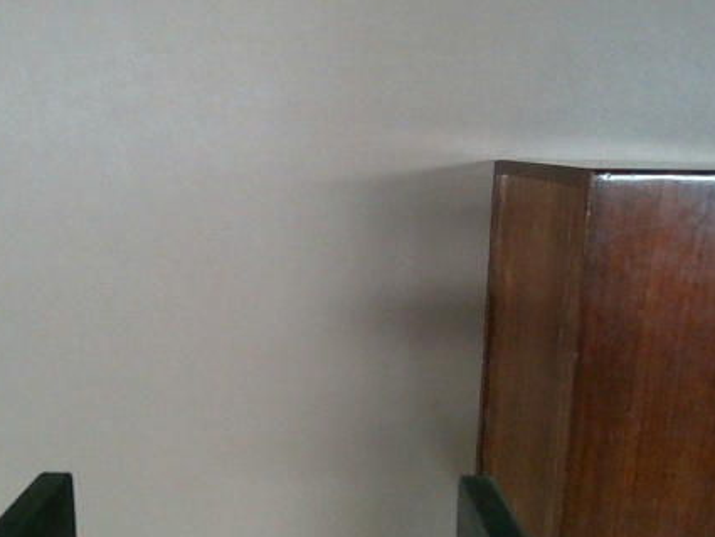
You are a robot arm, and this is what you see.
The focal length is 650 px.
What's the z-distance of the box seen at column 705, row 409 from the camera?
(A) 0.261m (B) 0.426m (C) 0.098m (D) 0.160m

(B) 0.426m

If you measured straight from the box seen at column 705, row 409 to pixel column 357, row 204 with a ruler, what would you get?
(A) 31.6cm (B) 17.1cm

(A) 31.6cm

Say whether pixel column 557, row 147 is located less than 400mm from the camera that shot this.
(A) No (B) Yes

(A) No

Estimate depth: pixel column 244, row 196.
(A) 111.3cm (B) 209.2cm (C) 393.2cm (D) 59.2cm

(D) 59.2cm

